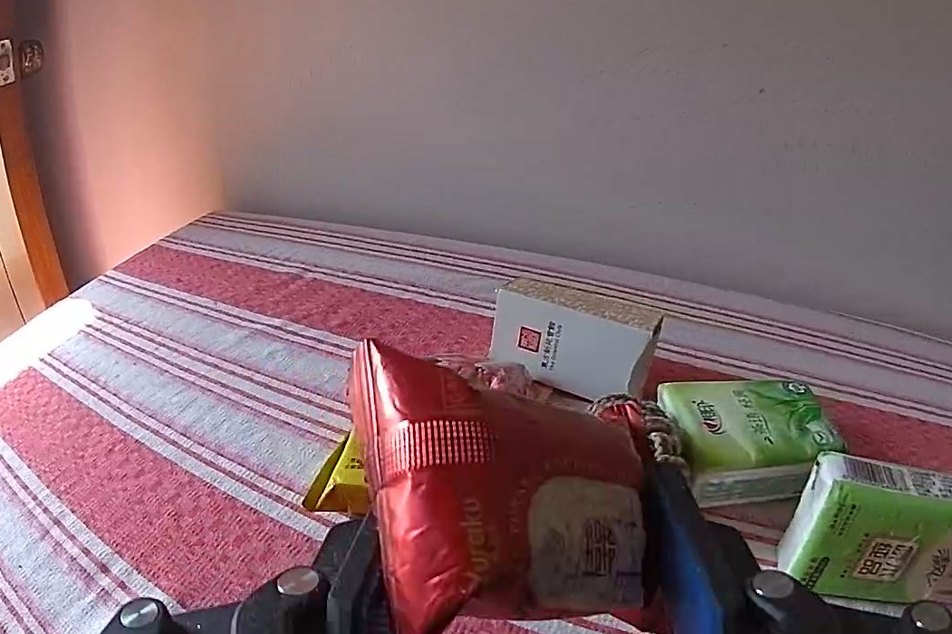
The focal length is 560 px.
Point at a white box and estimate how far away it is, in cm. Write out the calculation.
Pixel: (579, 342)
Opposite edges: (493, 323), (652, 360)
Apparent span = sqrt((652 - 493)**2 + (360 - 323)**2) = 163 px
Real span ~ 7.8 cm
Depth = focal length * real span / apparent span = 560 * 7.8 / 163 = 26.8 cm
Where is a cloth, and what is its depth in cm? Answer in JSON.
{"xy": [162, 460], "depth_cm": 20.8}
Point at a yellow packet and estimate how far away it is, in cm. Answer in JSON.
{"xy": [339, 478], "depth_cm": 18.9}
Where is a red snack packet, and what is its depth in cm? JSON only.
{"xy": [499, 504], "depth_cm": 7.8}
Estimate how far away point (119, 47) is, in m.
0.449
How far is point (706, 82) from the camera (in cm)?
31.6
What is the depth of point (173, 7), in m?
0.405
